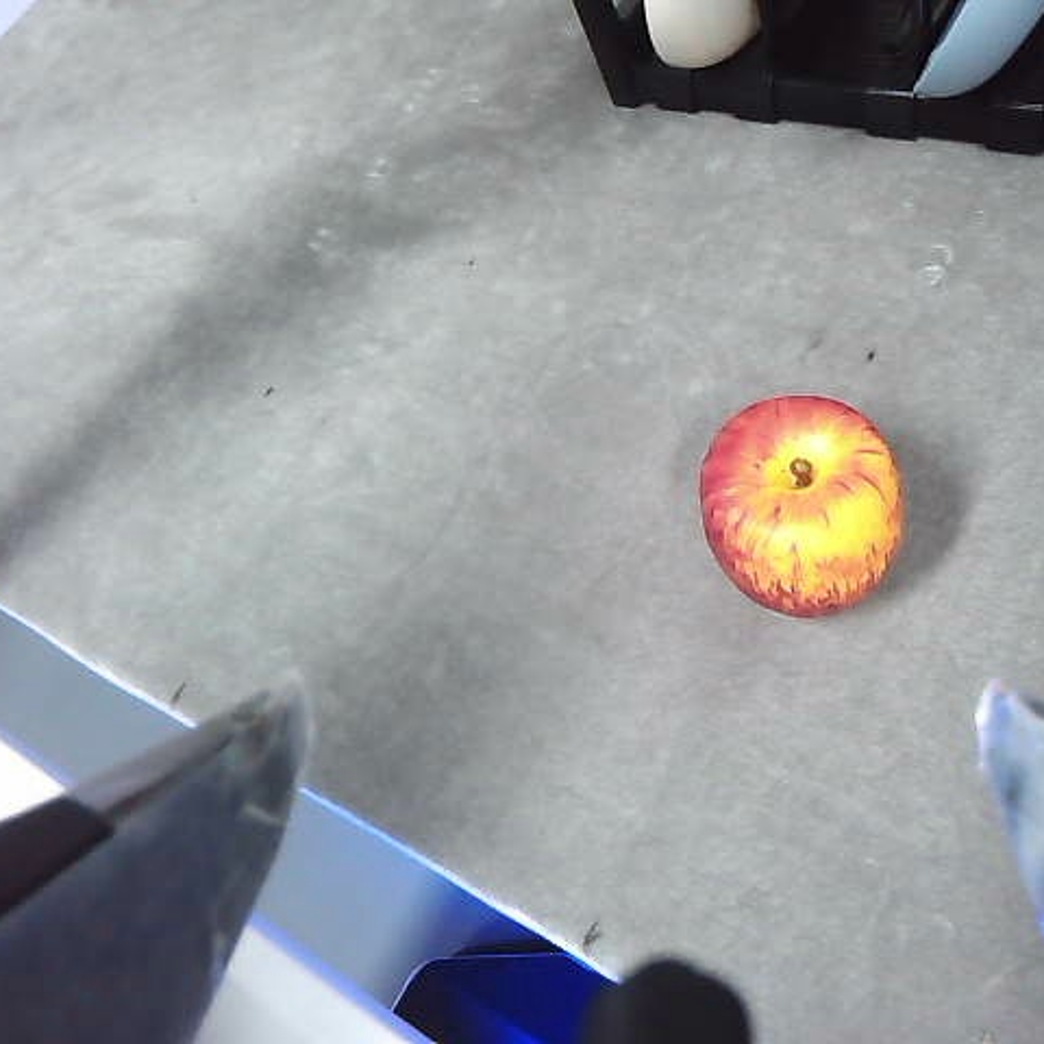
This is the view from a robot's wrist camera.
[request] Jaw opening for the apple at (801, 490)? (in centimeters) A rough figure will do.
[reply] 7 centimeters
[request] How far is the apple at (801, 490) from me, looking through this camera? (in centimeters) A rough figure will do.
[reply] 32 centimeters
